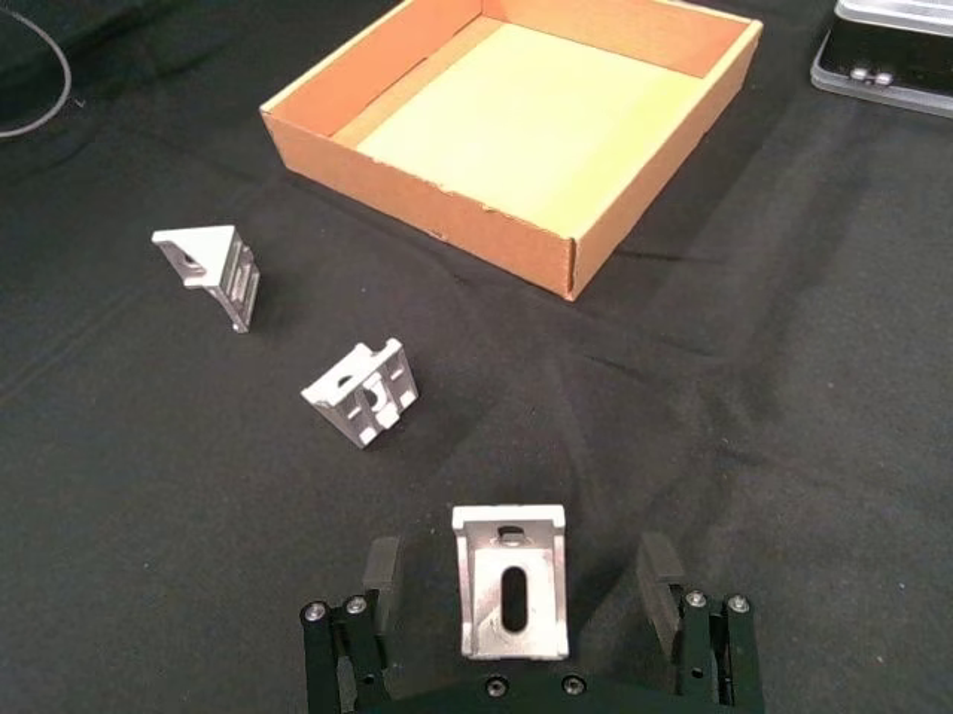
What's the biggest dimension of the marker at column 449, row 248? I don't see any marker in this image.
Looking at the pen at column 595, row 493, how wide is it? I don't see a pen.
How long is the angle iron at column 510, row 603 physically? 5.1 cm
